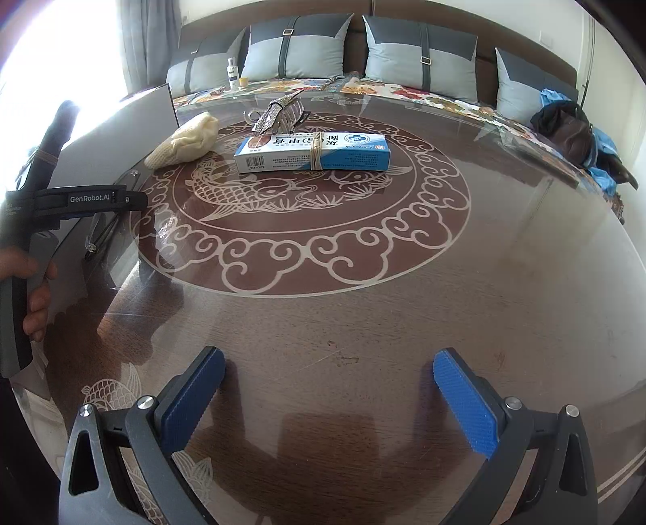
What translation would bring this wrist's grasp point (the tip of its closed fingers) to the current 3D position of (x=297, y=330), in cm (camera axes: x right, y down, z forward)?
(-1.6, -1.0, -0.6)

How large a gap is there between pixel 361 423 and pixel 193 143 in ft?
0.951

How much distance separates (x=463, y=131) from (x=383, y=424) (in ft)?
1.423

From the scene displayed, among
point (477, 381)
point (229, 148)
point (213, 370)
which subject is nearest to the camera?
point (477, 381)

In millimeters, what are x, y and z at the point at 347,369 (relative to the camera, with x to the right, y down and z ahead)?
(9, 43, 111)

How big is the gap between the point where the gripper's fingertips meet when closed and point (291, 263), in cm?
5.4

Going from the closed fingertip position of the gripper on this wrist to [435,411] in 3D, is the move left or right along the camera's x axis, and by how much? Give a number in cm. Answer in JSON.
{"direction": "right", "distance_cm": 5.0}

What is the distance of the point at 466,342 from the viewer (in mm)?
116

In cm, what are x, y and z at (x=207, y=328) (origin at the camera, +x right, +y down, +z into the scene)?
(-6.5, 2.8, 12.2)

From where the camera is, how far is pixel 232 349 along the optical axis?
116 millimetres

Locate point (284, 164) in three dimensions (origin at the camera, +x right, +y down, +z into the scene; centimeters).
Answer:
(-3.9, -10.2, 20.6)

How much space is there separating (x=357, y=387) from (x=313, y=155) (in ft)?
0.603

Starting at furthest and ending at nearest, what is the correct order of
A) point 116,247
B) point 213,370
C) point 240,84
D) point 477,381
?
point 240,84
point 116,247
point 213,370
point 477,381

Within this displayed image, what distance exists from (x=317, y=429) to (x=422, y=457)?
0.050 metres

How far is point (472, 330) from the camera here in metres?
0.120

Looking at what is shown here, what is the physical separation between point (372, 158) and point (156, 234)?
196 mm

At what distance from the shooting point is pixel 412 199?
188 millimetres

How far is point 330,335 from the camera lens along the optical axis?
4.77 inches

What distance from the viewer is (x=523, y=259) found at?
0.499 ft

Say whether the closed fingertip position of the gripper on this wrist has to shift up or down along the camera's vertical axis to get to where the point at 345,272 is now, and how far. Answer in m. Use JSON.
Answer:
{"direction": "up", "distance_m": 0.039}

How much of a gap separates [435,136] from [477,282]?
0.256 m

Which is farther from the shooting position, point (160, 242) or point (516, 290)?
point (160, 242)

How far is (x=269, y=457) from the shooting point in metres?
0.086

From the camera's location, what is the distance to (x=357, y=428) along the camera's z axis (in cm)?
9.4

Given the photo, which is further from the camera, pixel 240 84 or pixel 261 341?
pixel 240 84

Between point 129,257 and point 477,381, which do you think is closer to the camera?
point 477,381

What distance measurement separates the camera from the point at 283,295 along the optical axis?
0.443 ft
